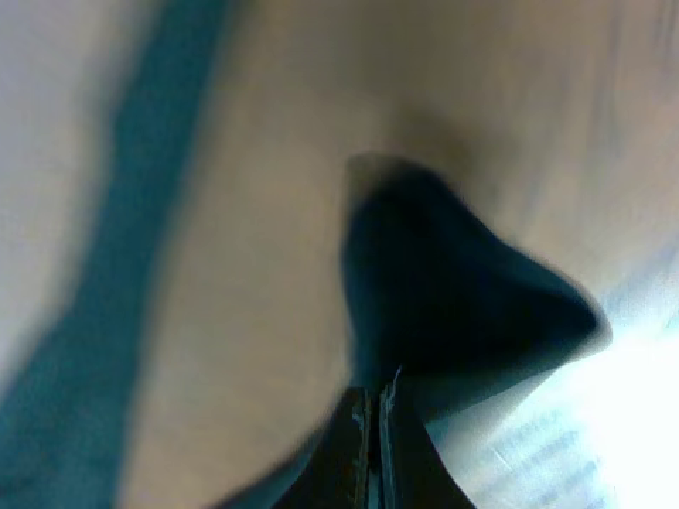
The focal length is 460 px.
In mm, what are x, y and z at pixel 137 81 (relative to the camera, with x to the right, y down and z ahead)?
(-139, -120, 328)

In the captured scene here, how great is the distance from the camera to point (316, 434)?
0.294 metres

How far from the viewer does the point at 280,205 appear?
0.940 feet

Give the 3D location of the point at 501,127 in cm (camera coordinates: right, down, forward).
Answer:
(8.2, -6.4, 22.5)

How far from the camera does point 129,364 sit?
357mm

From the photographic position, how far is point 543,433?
229 millimetres

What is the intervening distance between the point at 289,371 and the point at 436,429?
0.098m

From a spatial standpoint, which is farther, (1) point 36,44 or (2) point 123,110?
(1) point 36,44

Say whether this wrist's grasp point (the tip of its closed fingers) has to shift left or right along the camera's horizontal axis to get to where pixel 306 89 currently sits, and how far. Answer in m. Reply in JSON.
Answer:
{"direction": "left", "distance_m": 0.027}

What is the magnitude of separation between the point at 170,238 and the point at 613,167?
27.5 cm

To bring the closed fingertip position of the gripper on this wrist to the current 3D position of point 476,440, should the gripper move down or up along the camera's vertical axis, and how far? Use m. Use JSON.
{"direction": "down", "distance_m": 0.067}

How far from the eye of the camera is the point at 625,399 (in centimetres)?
21.1

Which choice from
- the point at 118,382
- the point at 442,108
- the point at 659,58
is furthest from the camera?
the point at 118,382

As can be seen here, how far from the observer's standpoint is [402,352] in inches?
10.16

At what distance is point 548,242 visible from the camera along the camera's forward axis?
220 millimetres

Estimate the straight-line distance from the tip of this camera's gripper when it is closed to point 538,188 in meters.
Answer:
0.169

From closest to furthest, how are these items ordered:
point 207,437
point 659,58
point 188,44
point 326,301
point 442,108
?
point 659,58
point 442,108
point 326,301
point 188,44
point 207,437

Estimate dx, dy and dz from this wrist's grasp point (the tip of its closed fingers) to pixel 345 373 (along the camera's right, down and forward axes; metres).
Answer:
(-0.003, 0.037, 0.182)

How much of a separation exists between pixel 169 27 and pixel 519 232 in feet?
0.857

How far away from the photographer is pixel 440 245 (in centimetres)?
24.2

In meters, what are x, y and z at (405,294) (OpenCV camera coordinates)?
(0.037, 0.022, 0.254)

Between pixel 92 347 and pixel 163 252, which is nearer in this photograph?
pixel 163 252

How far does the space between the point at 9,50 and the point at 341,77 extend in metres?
0.297

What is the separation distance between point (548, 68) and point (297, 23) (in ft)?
0.474

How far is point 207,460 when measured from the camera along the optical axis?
1.092 feet

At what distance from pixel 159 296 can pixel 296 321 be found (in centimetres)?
11.3

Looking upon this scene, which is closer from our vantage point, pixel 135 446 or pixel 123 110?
pixel 123 110
